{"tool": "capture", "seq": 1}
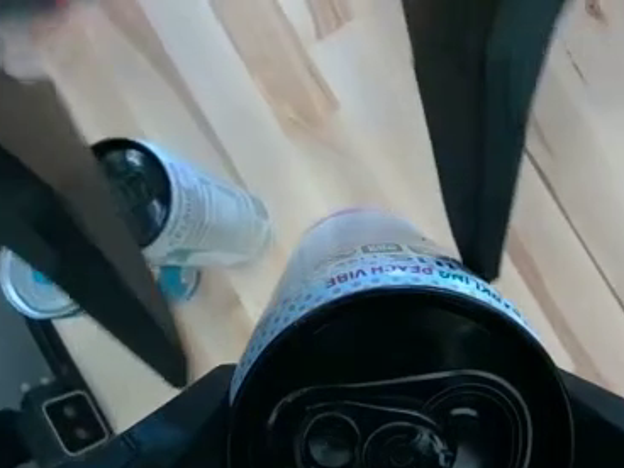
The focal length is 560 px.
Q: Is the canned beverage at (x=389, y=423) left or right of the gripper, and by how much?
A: 0.005 meters left.
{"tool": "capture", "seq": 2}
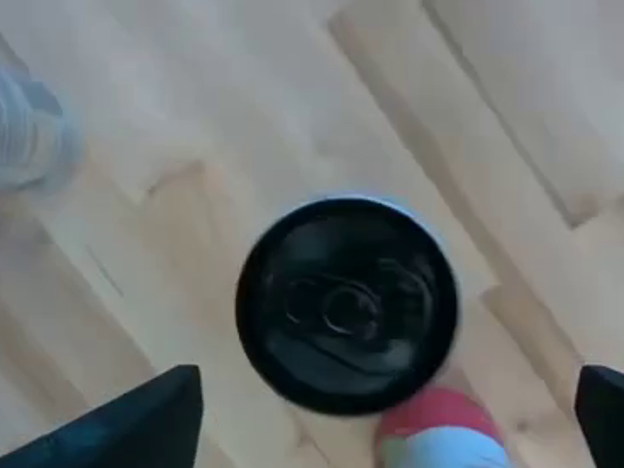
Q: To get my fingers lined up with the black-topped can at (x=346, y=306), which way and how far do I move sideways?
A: 0.012 meters left.
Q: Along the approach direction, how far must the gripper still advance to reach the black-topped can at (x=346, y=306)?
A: 0.031 meters.
